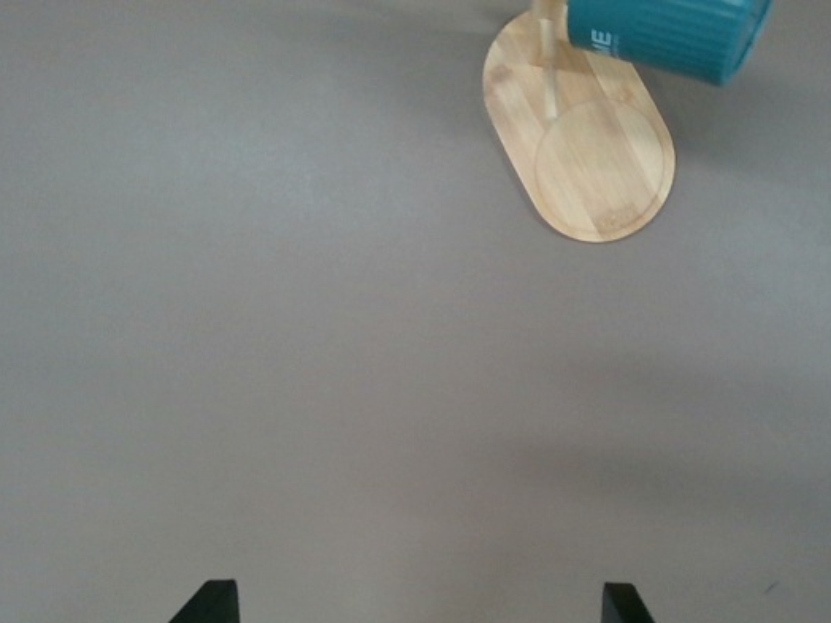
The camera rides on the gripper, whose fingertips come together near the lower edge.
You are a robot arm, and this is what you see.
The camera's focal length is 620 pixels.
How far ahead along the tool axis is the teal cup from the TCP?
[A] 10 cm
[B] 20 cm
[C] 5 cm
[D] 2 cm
B
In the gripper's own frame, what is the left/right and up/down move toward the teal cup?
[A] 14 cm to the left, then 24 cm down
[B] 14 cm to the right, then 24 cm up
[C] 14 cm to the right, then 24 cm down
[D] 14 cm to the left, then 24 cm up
B
